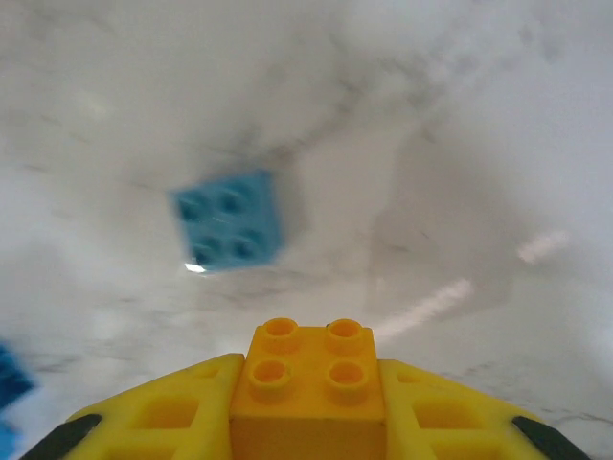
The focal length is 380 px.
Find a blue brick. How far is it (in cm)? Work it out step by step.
Position in the image: (228, 219)
Edge pixels: (183, 235), (277, 213)
Size in pixels = √((277 − 183)² + (235 − 213)²) = 97 px
Real size ≈ 3.4 cm
Distance = focal length × real size / size in pixels = 380 × 3.4 / 97 = 13.3 cm
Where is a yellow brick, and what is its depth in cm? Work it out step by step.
Position in the image: (307, 402)
Edge pixels: (237, 389), (380, 389)
Size in pixels = 380 − 237 = 143 px
Real size ≈ 2.8 cm
Distance = focal length × real size / size in pixels = 380 × 2.8 / 143 = 7.4 cm
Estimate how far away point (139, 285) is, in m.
0.169
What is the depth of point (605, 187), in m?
0.121
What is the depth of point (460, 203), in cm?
13.2
